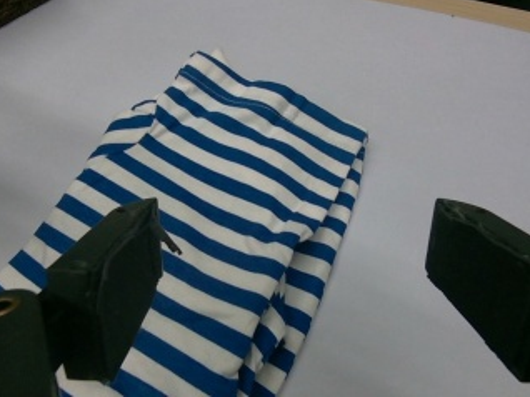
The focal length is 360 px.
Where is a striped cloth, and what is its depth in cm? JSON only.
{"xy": [244, 159], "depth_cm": 21.0}
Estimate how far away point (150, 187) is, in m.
0.203
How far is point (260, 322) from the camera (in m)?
0.164
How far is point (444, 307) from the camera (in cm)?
18.3
